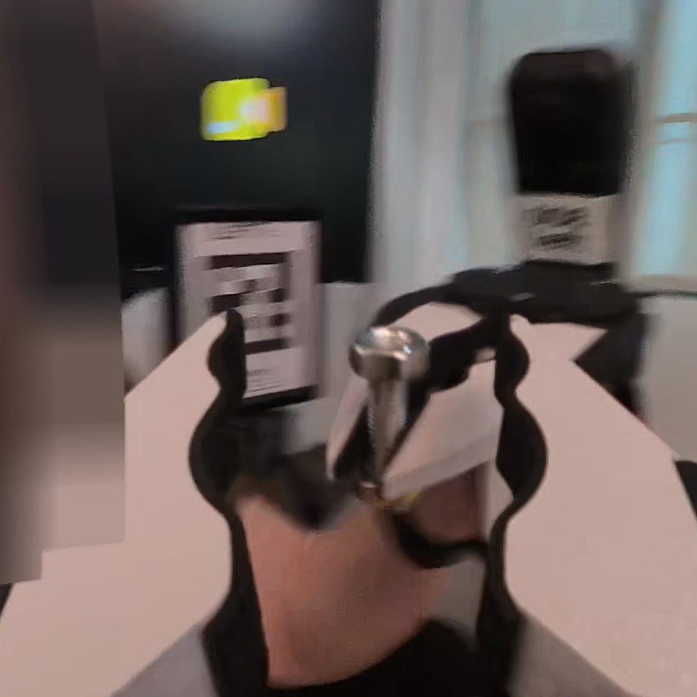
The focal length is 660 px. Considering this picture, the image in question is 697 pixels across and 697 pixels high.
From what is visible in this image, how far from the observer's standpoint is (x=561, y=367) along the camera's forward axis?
110mm

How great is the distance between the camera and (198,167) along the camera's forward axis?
1683 millimetres

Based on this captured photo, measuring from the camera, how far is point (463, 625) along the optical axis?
0.548 meters

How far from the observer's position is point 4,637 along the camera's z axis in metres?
0.069

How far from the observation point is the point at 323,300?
41.62 inches

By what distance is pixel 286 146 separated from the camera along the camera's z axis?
1.592m
